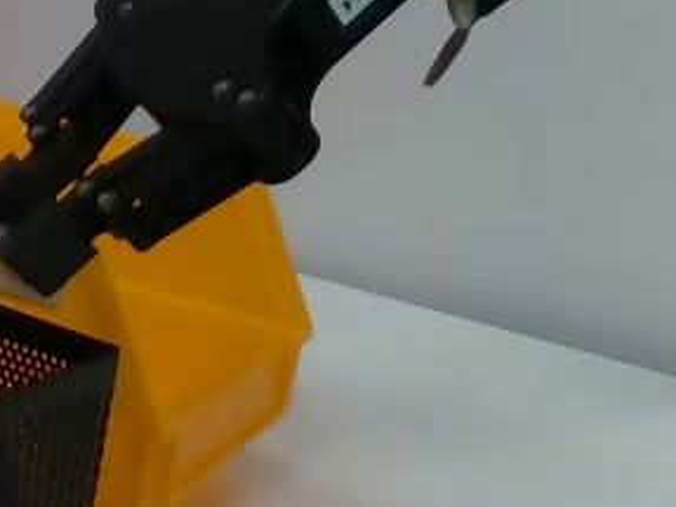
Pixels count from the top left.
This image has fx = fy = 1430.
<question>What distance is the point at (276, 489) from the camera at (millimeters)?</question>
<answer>578 mm</answer>
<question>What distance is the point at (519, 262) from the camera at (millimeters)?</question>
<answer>868 mm</answer>
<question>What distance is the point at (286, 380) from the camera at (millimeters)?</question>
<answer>574 mm</answer>
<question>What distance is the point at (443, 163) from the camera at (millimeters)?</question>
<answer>867 mm</answer>
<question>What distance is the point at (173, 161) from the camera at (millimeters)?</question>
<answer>400 mm</answer>
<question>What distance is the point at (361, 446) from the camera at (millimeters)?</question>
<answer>636 mm</answer>
